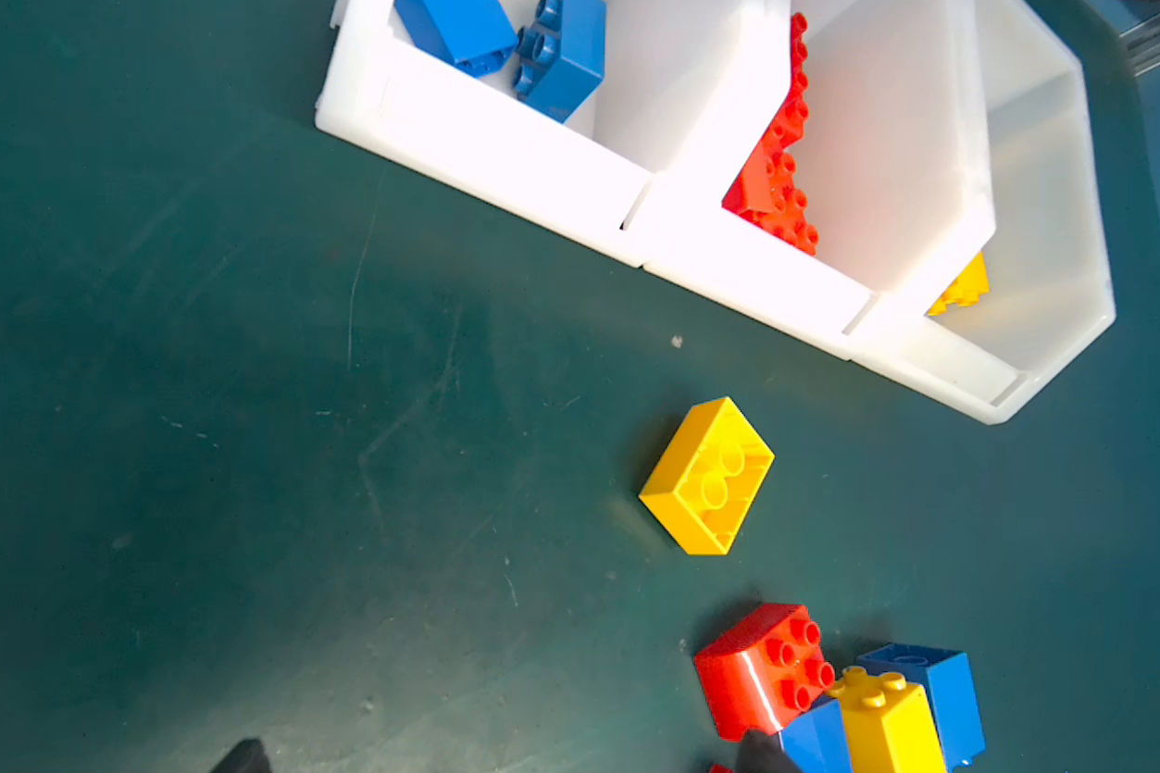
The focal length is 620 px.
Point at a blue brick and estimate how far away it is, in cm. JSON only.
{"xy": [564, 40], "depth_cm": 21.7}
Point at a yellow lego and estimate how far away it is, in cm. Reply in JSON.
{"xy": [712, 468], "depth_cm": 22.9}
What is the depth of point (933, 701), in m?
0.253
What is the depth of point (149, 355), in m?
0.168
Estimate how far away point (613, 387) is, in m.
0.239
